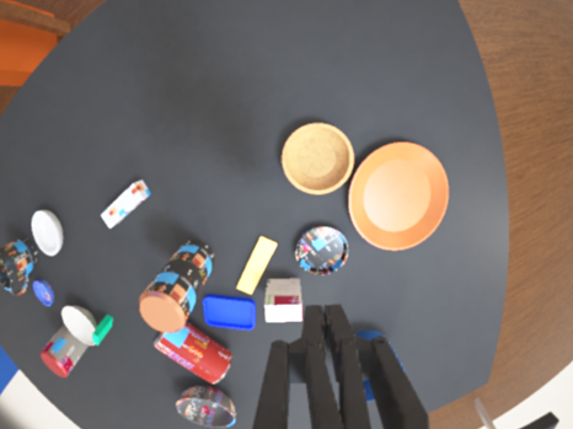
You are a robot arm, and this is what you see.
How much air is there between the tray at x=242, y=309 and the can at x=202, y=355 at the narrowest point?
approximately 0.8 inches

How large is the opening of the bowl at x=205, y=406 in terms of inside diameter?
approximately 4.7 inches

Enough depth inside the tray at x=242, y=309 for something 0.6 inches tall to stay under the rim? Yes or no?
no

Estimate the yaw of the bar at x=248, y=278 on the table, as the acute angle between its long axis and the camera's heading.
approximately 26 degrees

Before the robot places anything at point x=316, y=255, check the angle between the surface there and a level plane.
approximately 0 degrees

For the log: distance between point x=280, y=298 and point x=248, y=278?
approximately 2.4 inches

